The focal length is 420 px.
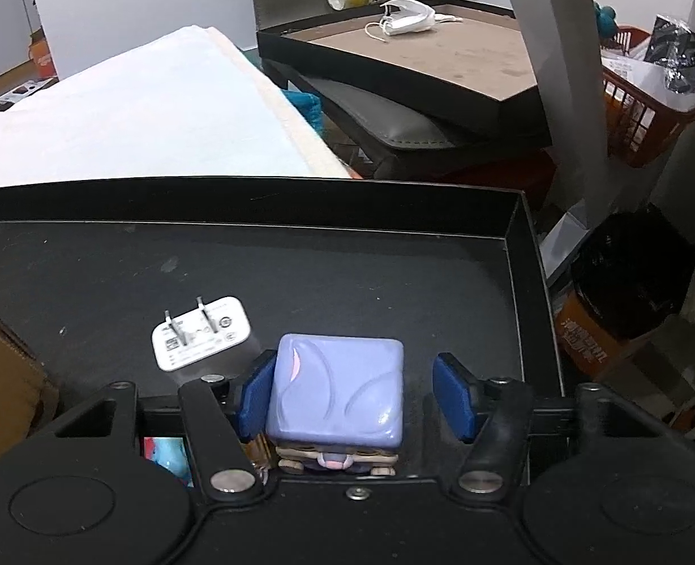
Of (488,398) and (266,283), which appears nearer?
(488,398)

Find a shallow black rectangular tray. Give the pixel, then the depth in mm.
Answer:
[288, 270], 222 mm

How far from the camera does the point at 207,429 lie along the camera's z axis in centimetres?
7.3

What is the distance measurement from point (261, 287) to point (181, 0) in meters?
1.492

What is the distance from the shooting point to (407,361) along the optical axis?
0.619 ft

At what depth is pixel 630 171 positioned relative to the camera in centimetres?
41.0

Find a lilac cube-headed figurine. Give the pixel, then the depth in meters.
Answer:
(338, 388), 0.124 meters

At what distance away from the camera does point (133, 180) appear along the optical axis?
22.6 cm

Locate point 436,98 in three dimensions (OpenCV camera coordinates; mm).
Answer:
(76, -157, 331)

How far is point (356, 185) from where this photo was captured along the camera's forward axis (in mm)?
216

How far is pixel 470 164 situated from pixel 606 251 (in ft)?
0.835

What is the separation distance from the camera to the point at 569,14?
186mm

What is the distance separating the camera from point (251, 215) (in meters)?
0.237

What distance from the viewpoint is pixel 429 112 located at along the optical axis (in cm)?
34.9

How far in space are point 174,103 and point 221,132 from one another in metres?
0.096

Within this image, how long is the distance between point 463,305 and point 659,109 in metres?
0.258

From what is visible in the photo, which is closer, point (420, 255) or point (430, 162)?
point (420, 255)

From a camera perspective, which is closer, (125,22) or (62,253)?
(62,253)

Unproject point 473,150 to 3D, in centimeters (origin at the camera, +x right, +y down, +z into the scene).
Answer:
(11.4, -11.9, 35.5)

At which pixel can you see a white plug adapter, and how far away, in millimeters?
(203,332), 149 millimeters
